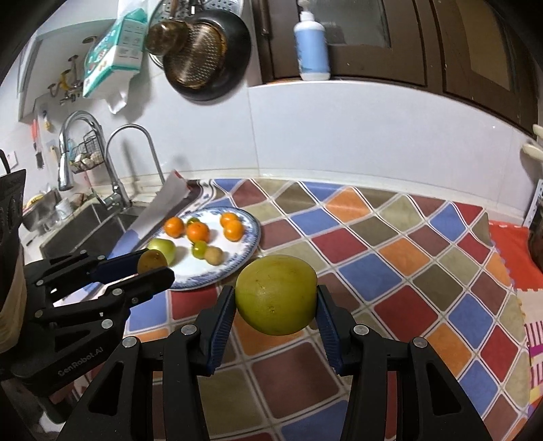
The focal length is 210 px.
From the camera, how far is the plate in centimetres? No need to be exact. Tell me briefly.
Depth: 32 cm.
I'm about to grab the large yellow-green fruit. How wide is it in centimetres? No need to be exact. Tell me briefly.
About 4 cm, judging by the image.
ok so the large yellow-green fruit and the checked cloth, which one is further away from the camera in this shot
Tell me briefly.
That's the checked cloth.
